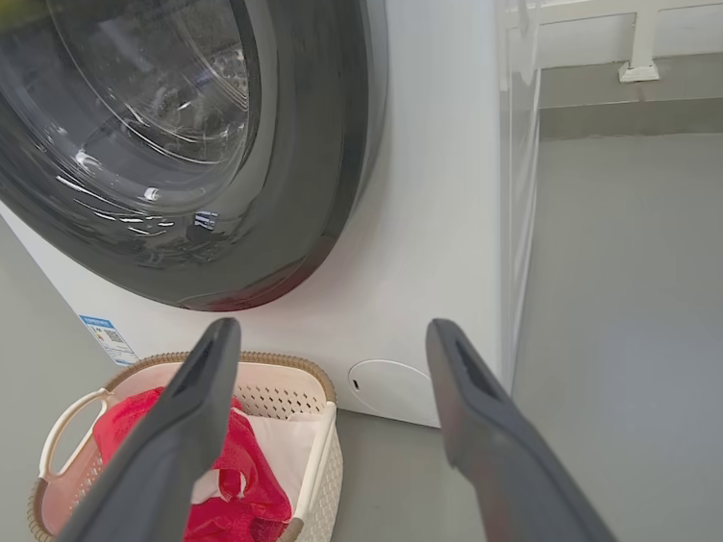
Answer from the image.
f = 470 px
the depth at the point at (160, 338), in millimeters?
578 millimeters
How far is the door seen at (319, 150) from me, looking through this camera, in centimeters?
28.5 centimeters
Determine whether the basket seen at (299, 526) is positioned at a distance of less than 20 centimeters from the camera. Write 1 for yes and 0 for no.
0
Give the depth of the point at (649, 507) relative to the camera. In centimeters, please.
42.2 centimeters
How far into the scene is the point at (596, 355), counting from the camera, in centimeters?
55.8 centimeters
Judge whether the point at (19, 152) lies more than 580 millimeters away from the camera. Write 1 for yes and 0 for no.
0
